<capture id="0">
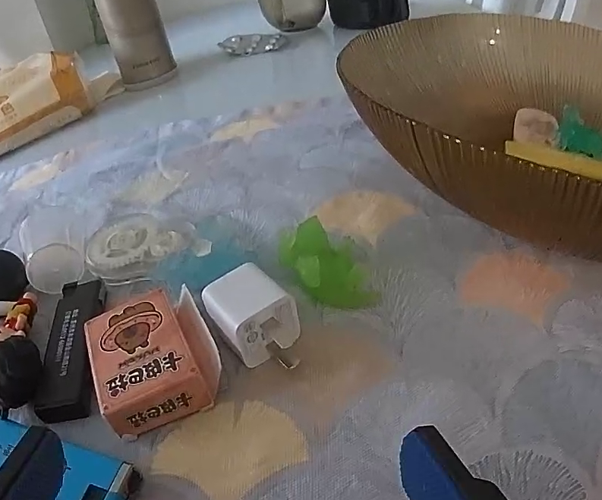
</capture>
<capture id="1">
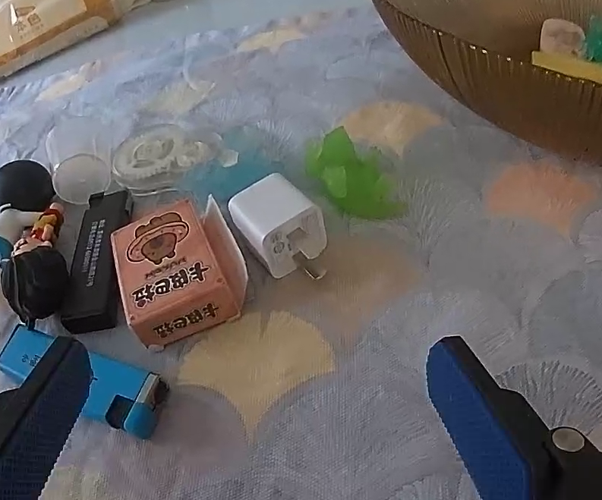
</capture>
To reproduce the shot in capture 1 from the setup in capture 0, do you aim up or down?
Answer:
down
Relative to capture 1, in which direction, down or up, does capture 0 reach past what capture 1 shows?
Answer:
up
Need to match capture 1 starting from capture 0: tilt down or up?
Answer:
down
